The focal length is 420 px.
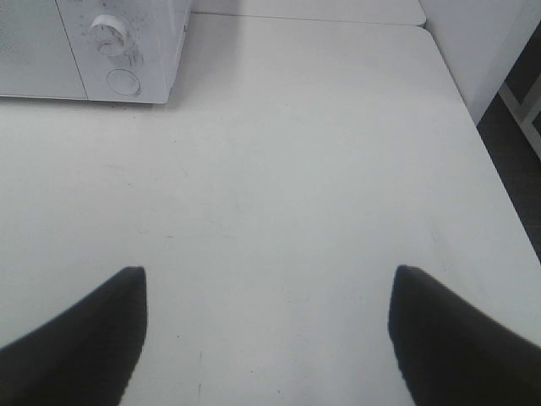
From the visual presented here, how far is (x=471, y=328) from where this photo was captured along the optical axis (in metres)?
0.09

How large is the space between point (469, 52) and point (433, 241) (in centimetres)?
29.6

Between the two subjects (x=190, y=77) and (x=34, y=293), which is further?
(x=190, y=77)

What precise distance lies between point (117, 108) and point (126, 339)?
46.7cm

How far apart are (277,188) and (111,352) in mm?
370

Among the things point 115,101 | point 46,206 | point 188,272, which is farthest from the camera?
point 115,101

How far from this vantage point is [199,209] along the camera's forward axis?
435 millimetres

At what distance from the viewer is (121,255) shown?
0.40m

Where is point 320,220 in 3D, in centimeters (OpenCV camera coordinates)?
(5.2, 3.4, 43.7)

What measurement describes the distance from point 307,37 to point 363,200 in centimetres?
31.6

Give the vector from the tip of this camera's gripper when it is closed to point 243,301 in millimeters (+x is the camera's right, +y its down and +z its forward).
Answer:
(-24, 70, 255)

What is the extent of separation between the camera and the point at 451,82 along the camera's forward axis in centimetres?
60.7

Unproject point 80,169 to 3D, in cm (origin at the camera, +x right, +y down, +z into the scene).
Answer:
(-20.5, -1.9, 45.9)

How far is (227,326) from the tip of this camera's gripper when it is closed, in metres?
0.26

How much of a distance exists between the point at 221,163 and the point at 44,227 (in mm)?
186

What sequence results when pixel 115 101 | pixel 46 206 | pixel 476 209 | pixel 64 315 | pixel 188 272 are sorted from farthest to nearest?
pixel 115 101 > pixel 476 209 > pixel 46 206 > pixel 188 272 > pixel 64 315

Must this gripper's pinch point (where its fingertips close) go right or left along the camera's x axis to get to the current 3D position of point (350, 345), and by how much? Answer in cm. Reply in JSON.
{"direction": "right", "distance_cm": 6.7}

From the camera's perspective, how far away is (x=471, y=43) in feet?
1.87

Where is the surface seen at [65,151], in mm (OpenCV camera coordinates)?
(-228, -39, 473)

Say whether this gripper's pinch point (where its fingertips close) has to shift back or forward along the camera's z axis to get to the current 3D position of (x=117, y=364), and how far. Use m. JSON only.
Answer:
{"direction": "back", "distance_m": 0.023}

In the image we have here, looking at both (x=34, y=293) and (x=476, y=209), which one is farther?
(x=476, y=209)

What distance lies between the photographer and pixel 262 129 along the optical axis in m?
0.52

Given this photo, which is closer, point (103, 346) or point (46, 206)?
point (103, 346)

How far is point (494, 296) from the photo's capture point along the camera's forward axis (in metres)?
0.40

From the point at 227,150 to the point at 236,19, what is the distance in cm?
28.9

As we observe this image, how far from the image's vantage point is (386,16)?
0.71 meters

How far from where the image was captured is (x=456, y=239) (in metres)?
0.43
